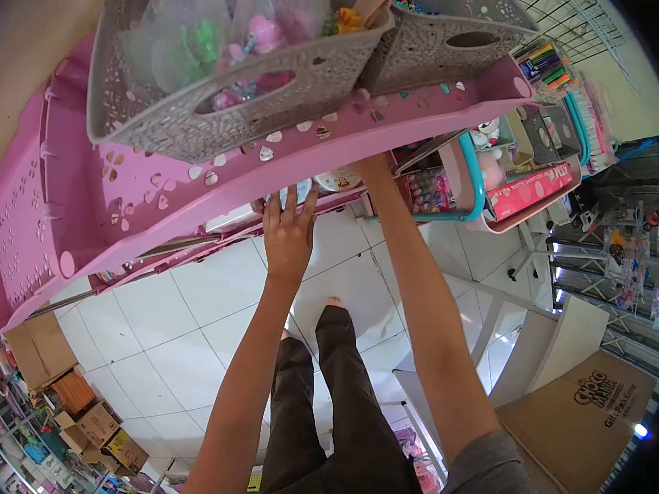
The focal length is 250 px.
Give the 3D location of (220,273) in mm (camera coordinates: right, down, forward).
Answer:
(-565, 143, 1236)

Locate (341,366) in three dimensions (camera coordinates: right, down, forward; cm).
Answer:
(4.2, 34.7, 68.5)

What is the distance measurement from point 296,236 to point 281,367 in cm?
70.4

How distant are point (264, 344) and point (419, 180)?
1.597ft

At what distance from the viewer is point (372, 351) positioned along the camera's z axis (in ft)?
2.946

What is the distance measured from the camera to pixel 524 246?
3.423ft

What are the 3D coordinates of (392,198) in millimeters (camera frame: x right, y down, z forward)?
(67, -51, 259)

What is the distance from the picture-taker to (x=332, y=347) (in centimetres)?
82.1

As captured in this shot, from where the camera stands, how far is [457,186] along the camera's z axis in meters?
0.330

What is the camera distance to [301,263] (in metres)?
0.331

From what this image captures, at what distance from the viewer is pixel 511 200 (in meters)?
0.313

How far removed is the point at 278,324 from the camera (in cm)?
30.1

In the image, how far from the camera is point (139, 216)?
124 mm

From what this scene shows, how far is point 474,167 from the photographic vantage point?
26.3cm
